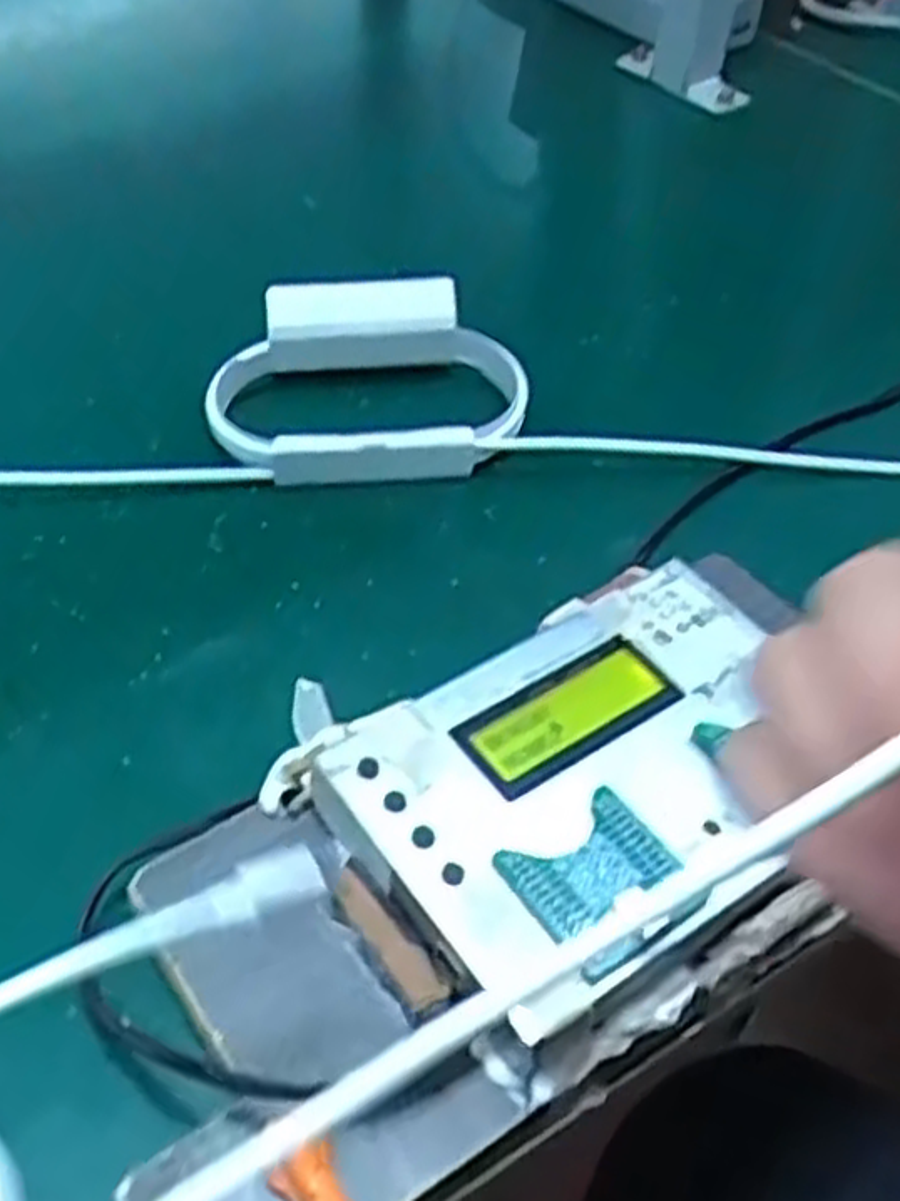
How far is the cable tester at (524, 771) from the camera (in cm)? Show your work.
Edge pixels: (381, 889), (784, 601)
Physical size: about 14.5 cm
Size in the image = sqrt((784 - 381)^2 + (889 - 601)^2) = 495 px
Focal length: about 1170 px
Distance = focal length * physical size / size in the image = 1170 * 14.5 / 495 = 34.3 cm
